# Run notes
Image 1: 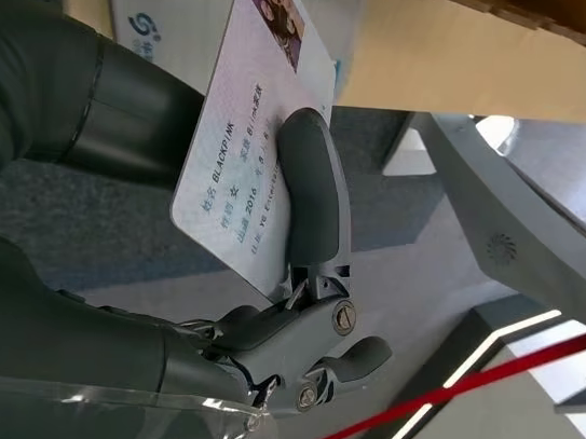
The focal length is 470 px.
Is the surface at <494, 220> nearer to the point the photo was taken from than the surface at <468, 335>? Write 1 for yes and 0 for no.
1
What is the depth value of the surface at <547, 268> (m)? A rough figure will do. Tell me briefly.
About 1.11 m from the camera.
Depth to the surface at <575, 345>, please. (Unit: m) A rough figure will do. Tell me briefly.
Close to 0.99 m.
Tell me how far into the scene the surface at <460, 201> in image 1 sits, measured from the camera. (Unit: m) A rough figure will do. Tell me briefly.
It's roughly 1.31 m from the lens.
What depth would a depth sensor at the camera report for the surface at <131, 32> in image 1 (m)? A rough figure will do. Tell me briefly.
It's 0.19 m away.
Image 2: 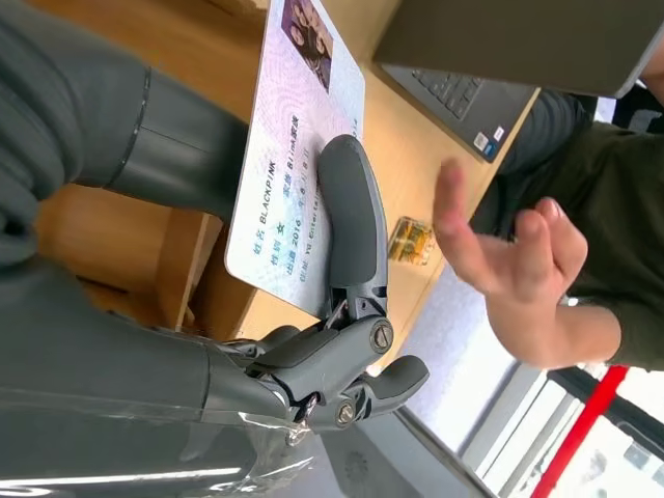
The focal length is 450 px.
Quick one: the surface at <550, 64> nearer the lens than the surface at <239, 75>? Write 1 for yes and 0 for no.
1
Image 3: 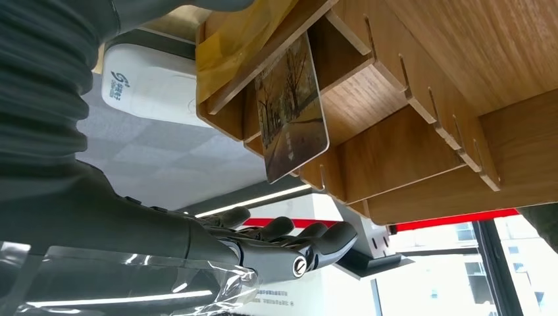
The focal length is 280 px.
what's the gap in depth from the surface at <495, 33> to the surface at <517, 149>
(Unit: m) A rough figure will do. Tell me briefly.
Roughly 0.03 m.
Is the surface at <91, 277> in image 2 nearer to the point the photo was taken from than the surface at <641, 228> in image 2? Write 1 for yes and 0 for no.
1
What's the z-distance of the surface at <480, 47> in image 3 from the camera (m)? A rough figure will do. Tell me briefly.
About 0.14 m from the camera.
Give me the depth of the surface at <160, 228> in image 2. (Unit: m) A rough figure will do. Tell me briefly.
Close to 0.29 m.
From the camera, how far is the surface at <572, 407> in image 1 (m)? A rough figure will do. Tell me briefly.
Looks like 0.97 m.
